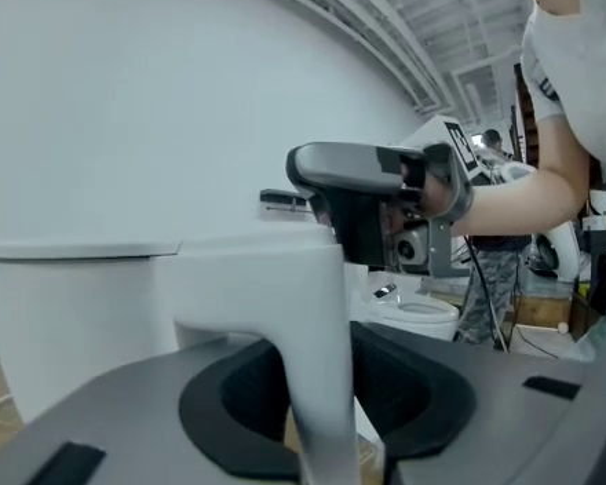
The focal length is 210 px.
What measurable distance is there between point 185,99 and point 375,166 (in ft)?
3.054

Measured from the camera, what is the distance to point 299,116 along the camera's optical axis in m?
1.010

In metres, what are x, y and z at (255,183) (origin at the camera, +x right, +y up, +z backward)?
(-0.207, 0.250, -0.872)

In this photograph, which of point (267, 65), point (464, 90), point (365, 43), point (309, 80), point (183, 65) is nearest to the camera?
point (183, 65)

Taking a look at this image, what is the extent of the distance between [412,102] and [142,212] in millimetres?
2734

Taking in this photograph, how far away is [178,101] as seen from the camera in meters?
0.667

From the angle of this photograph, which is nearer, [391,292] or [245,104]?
[245,104]

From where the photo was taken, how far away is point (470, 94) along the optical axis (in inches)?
64.10

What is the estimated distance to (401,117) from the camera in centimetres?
176.7

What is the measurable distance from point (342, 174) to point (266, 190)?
0.787m

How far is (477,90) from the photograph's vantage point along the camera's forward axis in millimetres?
1564

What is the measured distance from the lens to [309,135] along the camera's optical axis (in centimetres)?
104.8

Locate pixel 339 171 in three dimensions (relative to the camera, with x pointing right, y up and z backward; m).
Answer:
(0.020, 0.039, -0.110)

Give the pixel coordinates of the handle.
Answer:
(314, 405)

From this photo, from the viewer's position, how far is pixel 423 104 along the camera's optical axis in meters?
1.905

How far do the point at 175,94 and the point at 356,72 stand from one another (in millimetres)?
1383

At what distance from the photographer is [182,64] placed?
65.4cm

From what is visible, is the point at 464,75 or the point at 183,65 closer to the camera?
the point at 183,65
